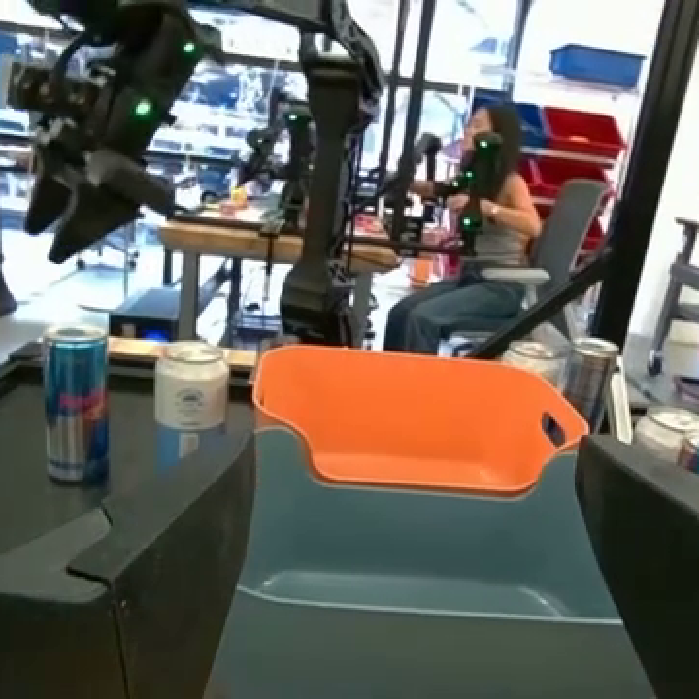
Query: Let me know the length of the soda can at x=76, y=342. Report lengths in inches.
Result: approx. 5.7 inches
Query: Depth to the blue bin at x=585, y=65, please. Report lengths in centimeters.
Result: approx. 475.3 centimeters
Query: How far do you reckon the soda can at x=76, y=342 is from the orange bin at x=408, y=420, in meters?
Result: approx. 0.313 meters
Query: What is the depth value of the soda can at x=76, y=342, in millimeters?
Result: approx. 532 millimeters
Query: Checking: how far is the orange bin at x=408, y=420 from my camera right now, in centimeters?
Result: approx. 62.7 centimeters
